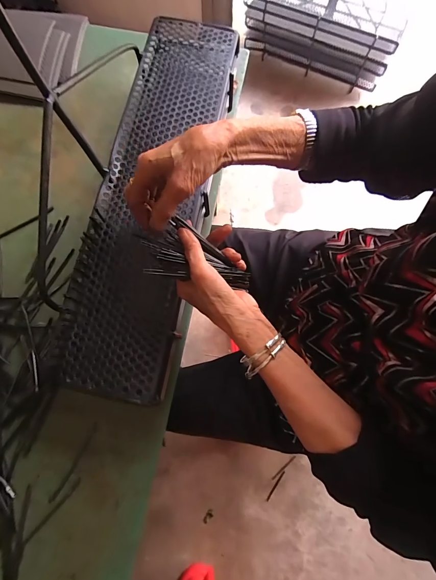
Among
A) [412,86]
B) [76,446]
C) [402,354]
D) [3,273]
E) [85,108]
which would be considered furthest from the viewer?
[412,86]

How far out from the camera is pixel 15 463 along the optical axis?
1.344 feet

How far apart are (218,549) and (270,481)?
247mm

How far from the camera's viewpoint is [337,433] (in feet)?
0.92

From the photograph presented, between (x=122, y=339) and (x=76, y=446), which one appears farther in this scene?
(x=76, y=446)

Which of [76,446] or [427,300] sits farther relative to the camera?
[76,446]

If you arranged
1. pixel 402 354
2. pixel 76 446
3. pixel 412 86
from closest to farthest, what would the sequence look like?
1. pixel 402 354
2. pixel 76 446
3. pixel 412 86

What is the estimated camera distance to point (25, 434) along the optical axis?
417 millimetres

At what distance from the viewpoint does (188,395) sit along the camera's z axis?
0.51 metres

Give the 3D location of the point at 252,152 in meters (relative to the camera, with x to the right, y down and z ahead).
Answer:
(0.040, -0.157, 0.325)

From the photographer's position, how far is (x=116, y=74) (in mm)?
556

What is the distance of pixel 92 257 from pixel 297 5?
1.47 metres

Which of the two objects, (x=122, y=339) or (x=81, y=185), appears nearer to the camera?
(x=122, y=339)

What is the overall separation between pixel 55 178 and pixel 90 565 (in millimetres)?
597

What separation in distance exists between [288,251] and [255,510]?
883 mm

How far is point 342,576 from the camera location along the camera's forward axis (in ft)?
2.88

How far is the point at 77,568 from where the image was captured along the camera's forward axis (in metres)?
0.38

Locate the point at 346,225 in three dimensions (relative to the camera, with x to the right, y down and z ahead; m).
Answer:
(0.505, -0.256, 1.125)

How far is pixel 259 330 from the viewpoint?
0.31 meters

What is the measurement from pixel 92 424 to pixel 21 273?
0.27 meters

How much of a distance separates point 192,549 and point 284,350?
0.95 m

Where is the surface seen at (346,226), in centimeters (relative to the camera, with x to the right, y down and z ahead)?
(50.6, -24.9, 112.2)

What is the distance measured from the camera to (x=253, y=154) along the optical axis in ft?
1.07
